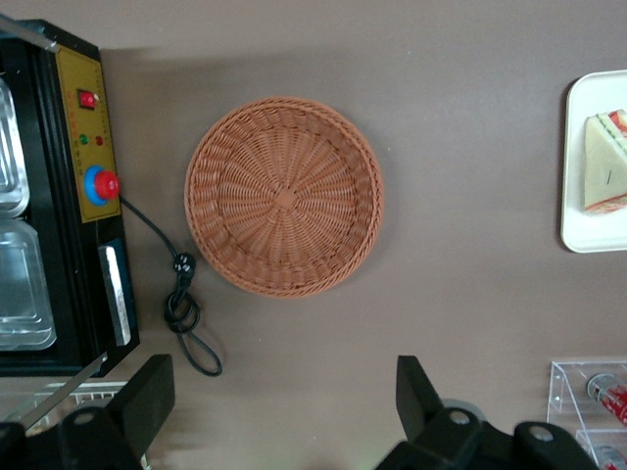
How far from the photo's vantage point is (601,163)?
55.8 centimetres

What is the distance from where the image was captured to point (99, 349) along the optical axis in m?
0.554

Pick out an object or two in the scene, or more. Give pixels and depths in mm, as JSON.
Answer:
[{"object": "reddish-brown wicker basket", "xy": [285, 196], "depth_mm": 591}, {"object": "tray", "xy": [587, 236], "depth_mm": 592}, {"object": "sandwich", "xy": [607, 176], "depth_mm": 549}]

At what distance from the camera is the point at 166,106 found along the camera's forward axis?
23.22 inches

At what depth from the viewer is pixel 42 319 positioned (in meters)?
0.549

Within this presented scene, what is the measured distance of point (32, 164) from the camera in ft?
1.537

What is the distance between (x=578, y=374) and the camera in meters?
0.640

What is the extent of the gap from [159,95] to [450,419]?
62.3 cm

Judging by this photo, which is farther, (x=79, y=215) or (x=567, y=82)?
(x=567, y=82)

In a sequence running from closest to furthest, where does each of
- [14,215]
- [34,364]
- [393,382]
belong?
[14,215] → [34,364] → [393,382]

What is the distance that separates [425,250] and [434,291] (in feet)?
0.236

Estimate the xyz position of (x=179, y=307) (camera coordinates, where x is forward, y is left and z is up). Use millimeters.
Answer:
(651, 234, -117)

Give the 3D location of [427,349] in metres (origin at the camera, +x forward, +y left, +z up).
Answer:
(0.646, -0.190, -0.186)

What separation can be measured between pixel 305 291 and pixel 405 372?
0.449 m

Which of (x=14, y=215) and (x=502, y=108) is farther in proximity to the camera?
(x=502, y=108)

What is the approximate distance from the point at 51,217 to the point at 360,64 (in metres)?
0.474

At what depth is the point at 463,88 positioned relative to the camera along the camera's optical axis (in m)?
0.563

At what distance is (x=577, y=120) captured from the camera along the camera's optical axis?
0.561 metres
